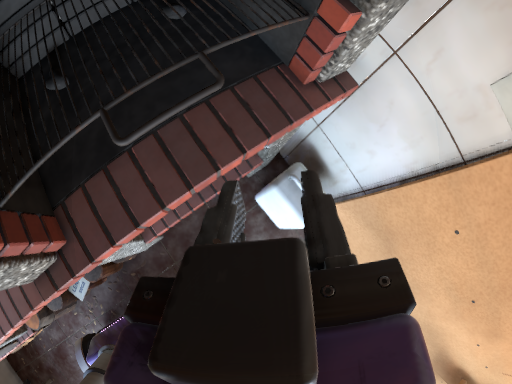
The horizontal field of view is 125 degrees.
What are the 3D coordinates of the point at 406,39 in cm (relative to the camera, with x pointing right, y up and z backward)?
(35.8, 36.3, -39.5)

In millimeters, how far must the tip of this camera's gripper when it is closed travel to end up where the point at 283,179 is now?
817

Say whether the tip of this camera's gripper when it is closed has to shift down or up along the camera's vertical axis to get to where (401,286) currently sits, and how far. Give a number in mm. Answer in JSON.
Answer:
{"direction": "down", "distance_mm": 27}

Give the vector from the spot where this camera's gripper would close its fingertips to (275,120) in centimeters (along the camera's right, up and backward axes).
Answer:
(2.9, 14.7, -30.6)

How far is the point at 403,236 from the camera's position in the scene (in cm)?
76.3

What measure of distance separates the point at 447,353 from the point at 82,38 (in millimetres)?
2072

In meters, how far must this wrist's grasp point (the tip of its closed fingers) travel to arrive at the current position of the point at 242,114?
0.336

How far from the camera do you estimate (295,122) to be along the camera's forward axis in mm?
473

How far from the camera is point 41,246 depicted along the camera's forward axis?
0.272 m

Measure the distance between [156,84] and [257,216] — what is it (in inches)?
39.46

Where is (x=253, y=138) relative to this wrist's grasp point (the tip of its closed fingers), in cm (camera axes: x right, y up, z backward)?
(-1.6, 10.5, -29.2)

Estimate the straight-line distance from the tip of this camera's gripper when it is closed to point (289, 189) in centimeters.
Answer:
81.5

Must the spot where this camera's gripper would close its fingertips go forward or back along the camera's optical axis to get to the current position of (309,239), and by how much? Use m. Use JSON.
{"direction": "back", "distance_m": 0.061}

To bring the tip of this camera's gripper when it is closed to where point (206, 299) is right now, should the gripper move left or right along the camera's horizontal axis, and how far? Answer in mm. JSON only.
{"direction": "left", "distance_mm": 21}

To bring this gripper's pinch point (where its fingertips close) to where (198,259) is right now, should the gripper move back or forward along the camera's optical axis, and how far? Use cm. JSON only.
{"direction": "back", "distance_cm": 10.4}

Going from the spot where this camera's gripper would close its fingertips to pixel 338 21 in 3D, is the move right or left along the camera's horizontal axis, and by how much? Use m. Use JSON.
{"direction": "right", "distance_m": 0.125}

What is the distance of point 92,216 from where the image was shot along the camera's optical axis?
370 mm

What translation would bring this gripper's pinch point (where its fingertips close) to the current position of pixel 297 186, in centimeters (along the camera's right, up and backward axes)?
(16.2, 2.4, -81.3)

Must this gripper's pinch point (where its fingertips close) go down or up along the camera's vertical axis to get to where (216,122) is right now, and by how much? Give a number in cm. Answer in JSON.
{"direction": "up", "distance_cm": 13.6}

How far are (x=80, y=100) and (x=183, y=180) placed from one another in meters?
0.318
